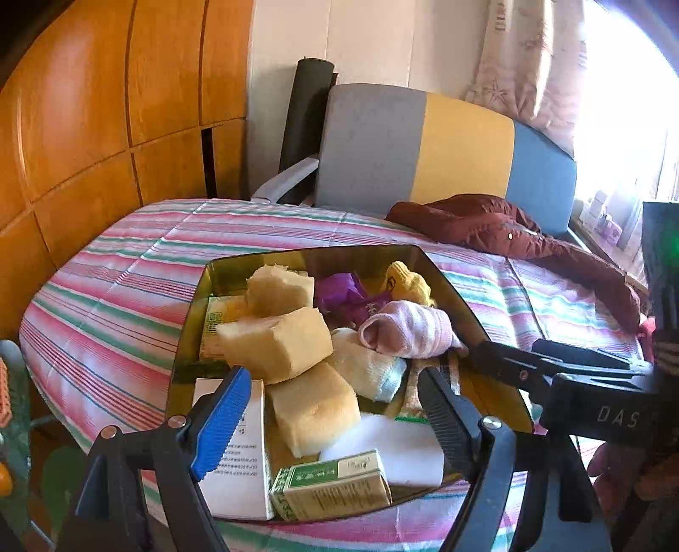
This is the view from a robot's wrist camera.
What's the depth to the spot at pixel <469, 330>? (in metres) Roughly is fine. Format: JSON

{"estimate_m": 0.24}

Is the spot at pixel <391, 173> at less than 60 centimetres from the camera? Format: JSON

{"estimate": false}

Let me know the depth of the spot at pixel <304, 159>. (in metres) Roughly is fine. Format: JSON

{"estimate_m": 0.93}

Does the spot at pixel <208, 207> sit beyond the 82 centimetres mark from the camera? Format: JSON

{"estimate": false}

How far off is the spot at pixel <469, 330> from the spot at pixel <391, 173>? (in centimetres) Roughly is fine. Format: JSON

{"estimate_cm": 83}

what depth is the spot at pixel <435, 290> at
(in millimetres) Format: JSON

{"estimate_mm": 302}

